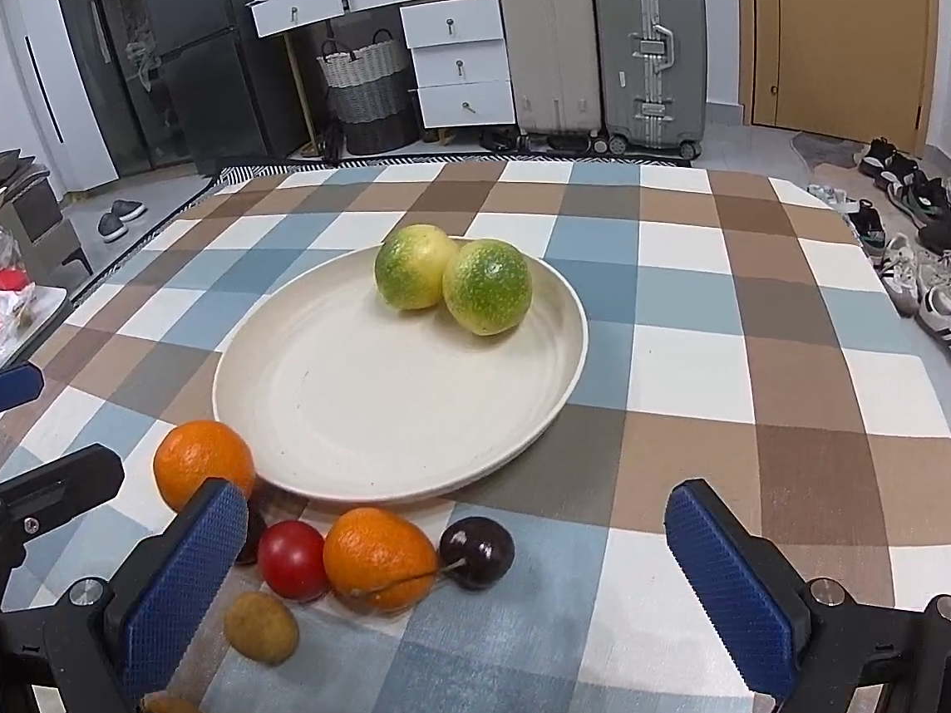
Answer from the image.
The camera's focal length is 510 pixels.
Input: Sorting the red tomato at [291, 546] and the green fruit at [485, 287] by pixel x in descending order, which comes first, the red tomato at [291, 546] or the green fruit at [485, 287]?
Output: the green fruit
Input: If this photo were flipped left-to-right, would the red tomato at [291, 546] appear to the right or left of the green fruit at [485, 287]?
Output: right
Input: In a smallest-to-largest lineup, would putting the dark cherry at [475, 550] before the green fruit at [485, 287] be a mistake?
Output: no
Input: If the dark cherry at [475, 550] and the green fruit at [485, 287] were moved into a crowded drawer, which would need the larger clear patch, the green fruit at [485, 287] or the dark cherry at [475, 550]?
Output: the green fruit
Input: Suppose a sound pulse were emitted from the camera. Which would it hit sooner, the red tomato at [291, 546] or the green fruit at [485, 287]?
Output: the red tomato
